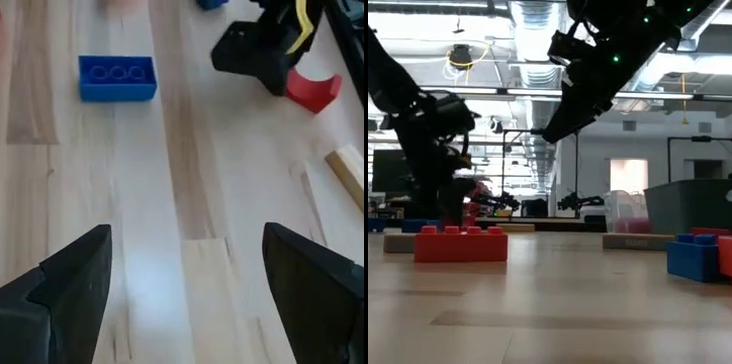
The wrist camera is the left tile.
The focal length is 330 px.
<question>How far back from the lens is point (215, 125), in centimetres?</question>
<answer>Depth: 31.2 centimetres.</answer>
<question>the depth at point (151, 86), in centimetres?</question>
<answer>I'd estimate 28.1 centimetres.</answer>
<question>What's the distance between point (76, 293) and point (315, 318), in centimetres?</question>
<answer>Estimated: 5.5 centimetres.</answer>
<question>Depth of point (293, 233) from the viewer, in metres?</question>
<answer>About 0.097 metres from the camera.</answer>
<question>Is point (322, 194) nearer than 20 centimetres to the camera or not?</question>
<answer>No.</answer>
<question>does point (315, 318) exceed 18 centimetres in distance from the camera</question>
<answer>No.</answer>
